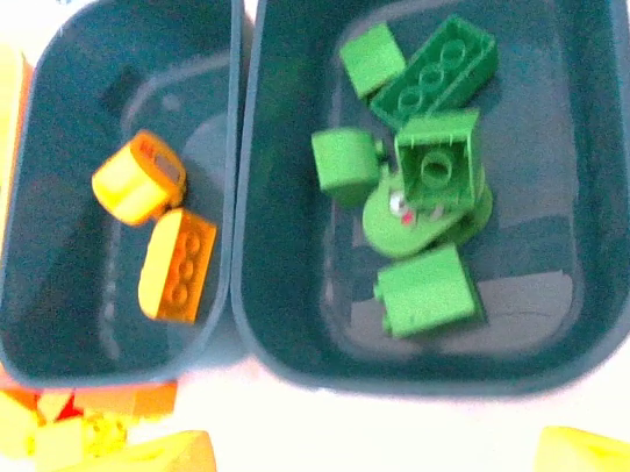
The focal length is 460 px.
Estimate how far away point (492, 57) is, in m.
0.233
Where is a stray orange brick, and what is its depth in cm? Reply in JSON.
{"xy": [133, 401], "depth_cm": 25.5}
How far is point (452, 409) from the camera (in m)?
0.222
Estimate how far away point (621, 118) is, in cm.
16.0
